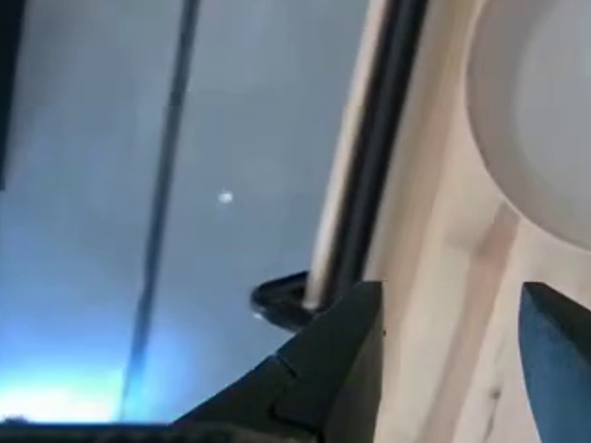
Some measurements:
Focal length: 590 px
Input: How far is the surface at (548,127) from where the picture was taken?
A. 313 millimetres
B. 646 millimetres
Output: A
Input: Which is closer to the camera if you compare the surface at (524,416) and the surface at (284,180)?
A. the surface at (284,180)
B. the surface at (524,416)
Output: B
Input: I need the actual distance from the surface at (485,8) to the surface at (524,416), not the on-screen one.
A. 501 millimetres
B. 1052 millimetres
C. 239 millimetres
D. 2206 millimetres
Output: C
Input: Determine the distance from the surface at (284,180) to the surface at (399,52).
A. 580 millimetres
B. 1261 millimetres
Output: B
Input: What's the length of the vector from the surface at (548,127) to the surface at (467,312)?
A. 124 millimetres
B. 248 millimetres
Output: A
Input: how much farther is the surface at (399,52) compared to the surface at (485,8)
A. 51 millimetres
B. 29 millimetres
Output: A
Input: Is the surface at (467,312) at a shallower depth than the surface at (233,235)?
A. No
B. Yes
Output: B
